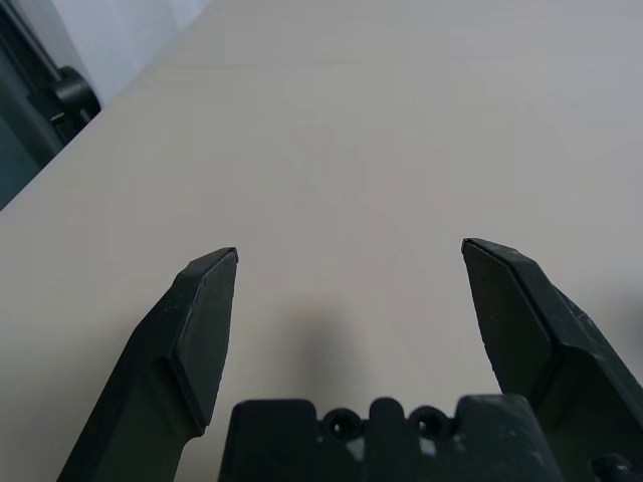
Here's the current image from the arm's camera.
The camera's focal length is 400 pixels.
Q1. Which is further off, the spot at pixel (138, 459) or the spot at pixel (492, 269)?
A1. spot at pixel (492, 269)

Q2. The spot at pixel (516, 375) and the spot at pixel (592, 307): which is further from the camera?
A2. spot at pixel (592, 307)

Q3. Is the spot at pixel (507, 308) less than 4 centimeters from the camera?
A3. no

Q4. camera to the spot at pixel (579, 405) longer than camera to the spot at pixel (466, 313)?
A4. no

Q5. distance the spot at pixel (592, 307) and the spot at pixel (466, 313)
[cm]
A5. 6.1

